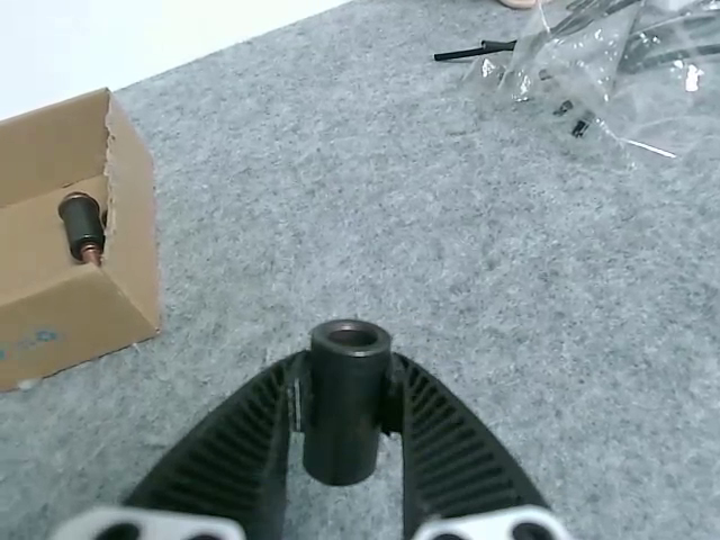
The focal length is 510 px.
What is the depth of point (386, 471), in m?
0.18
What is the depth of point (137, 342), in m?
0.24
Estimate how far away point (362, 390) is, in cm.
12.0
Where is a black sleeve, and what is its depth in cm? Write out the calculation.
Location: (347, 406)
Edges: (329, 484), (353, 320)
Size in the image = √((353 − 329)² + (484 − 320)²) = 166 px
Physical size ≈ 4.1 cm
Distance from the camera = focal length × physical size ÷ size in the image = 510 × 4.1 ÷ 166 = 12.6 cm
